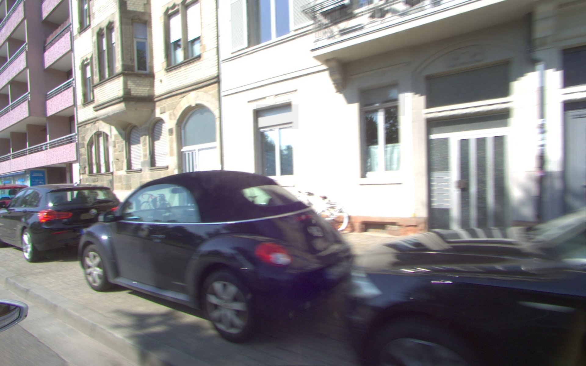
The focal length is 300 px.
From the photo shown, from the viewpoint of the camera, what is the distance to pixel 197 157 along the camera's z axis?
10.4 meters

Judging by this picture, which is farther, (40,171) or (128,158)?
(40,171)

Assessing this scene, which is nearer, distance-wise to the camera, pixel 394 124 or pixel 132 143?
pixel 394 124

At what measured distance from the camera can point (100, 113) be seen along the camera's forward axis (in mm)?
12315

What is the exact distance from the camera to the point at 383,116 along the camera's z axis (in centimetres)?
695

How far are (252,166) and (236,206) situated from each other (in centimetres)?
601

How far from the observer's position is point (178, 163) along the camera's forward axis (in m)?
10.8

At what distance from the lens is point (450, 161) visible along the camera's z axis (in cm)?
624

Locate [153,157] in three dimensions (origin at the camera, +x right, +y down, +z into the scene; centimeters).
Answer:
(-557, -118, 1191)

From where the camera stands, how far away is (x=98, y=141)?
47.9ft

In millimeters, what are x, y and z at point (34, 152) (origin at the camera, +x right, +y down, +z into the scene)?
(-18308, -2484, 21147)

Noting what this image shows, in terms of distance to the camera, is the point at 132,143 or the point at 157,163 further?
the point at 132,143

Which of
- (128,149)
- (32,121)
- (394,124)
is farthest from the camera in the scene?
(32,121)

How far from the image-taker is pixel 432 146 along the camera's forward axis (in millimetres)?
6504

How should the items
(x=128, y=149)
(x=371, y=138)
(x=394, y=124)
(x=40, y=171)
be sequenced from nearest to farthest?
1. (x=371, y=138)
2. (x=394, y=124)
3. (x=128, y=149)
4. (x=40, y=171)

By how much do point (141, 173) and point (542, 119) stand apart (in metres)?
12.7

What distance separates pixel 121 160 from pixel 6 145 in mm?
22270

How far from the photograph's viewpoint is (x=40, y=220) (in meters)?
5.51

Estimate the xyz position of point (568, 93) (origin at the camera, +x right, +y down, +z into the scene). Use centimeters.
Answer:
(465, -155, 506)

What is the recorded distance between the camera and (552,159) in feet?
17.0

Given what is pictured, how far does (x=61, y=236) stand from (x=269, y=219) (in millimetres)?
4907

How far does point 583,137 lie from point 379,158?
3.53 metres

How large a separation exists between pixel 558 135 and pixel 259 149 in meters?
6.73
